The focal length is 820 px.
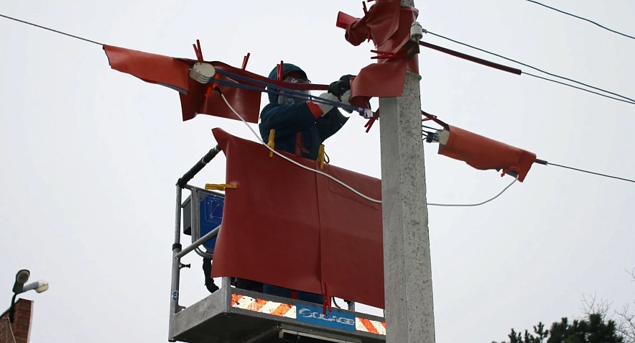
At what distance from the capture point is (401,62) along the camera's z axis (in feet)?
22.1

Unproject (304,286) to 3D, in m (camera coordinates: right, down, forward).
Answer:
(-0.12, 1.04, 7.45)

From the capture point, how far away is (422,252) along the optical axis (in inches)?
236

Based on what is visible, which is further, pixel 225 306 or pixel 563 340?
pixel 563 340

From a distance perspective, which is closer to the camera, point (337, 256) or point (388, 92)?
point (388, 92)

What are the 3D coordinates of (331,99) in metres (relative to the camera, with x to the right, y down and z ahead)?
(0.13, -0.65, 7.45)

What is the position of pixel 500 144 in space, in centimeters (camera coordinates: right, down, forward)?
(178, -27, 803)

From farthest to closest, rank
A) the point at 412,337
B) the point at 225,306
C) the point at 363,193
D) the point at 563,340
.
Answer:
the point at 563,340 → the point at 363,193 → the point at 225,306 → the point at 412,337

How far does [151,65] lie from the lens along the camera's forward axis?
674 cm

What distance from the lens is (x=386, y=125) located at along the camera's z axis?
655cm

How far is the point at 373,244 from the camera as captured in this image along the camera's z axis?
817cm

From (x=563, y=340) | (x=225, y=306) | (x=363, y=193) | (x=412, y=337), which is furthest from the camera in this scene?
(x=563, y=340)

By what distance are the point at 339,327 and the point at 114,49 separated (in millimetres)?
3077

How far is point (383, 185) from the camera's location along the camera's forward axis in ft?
20.7

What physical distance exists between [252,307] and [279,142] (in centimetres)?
179

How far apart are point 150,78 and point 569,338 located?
18.3 metres

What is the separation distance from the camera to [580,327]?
923 inches

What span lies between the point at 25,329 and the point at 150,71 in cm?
683

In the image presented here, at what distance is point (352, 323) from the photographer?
747cm

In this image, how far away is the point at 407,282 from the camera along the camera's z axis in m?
5.82

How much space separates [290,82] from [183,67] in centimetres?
109

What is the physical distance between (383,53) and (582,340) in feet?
60.4

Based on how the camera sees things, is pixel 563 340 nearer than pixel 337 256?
No
